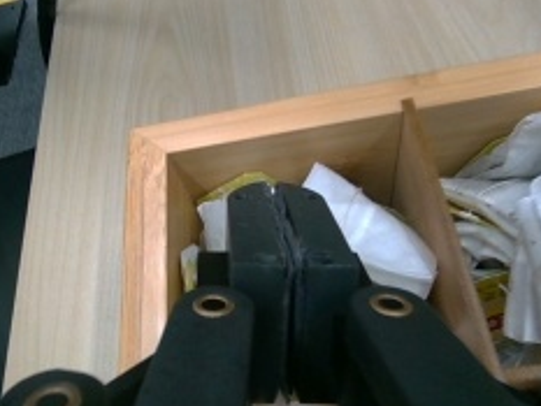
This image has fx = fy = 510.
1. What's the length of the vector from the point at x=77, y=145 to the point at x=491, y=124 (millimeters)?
188 millimeters
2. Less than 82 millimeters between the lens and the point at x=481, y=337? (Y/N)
N
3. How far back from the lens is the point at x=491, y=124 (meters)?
0.144 meters
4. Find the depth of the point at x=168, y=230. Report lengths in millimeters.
134 millimeters
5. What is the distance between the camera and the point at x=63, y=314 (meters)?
0.204 meters
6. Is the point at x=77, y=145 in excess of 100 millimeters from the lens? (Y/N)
Y
